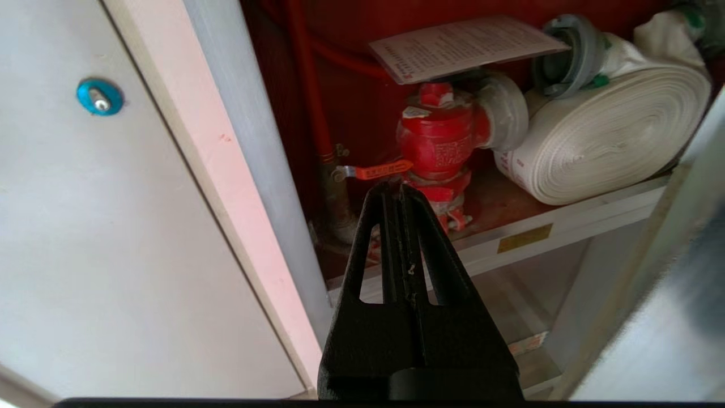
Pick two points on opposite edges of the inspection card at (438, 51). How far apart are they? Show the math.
Real size ≈ 19.6 cm
Endpoints: (381, 65), (538, 29)
Size in pixels = √((538 − 381)² + (65 − 29)²) = 161 px
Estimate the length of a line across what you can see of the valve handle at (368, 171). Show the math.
Real size ≈ 10.3 cm
Endpoints: (332, 175), (411, 167)
Size in pixels = √((411 − 332)² + (175 − 167)²) = 79 px
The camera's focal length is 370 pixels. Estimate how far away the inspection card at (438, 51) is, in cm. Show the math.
Distance from the camera = focal length × real size ÷ size in pixels = 370 × 19.6 ÷ 161 = 45.0 cm
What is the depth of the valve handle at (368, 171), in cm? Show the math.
Distance from the camera = focal length × real size ÷ size in pixels = 370 × 10.3 ÷ 79 = 48.2 cm
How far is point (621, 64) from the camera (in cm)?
49.8
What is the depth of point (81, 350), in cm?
76.0
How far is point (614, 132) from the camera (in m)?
0.55
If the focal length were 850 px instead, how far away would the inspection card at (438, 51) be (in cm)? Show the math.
Distance from the camera = focal length × real size ÷ size in pixels = 850 × 19.6 ÷ 161 = 103.5 cm
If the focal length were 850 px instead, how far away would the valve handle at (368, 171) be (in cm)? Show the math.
Distance from the camera = focal length × real size ÷ size in pixels = 850 × 10.3 ÷ 79 = 110.8 cm
